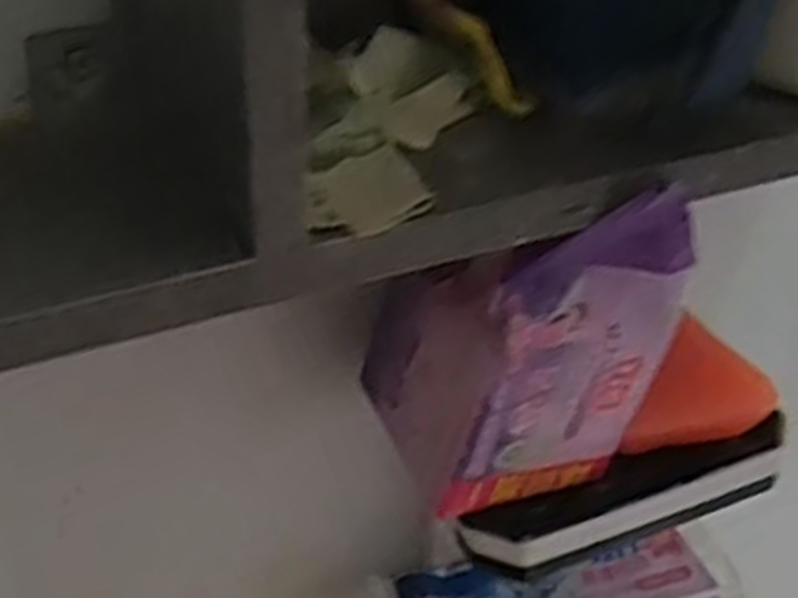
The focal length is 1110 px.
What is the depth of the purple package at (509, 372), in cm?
36.2
